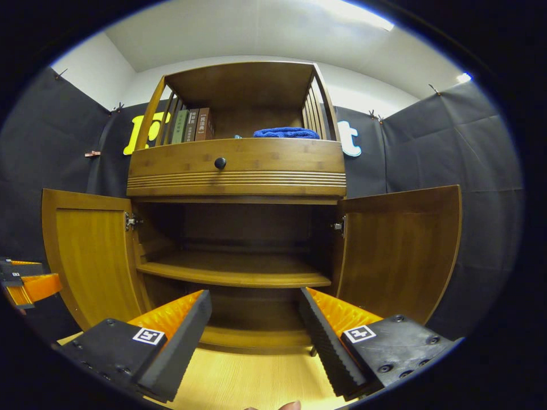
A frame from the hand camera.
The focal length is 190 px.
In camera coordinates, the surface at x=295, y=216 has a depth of 841 millimetres.
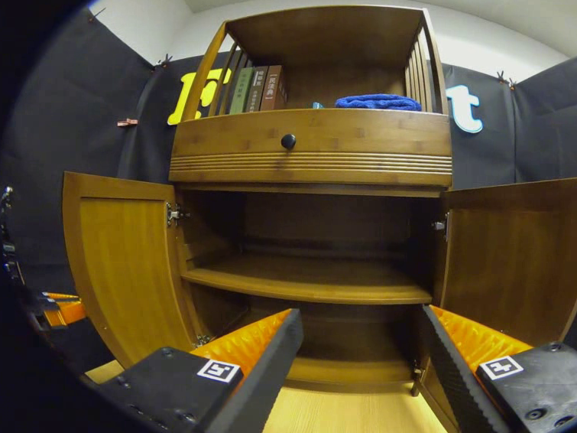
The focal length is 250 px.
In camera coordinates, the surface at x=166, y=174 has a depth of 961 millimetres.
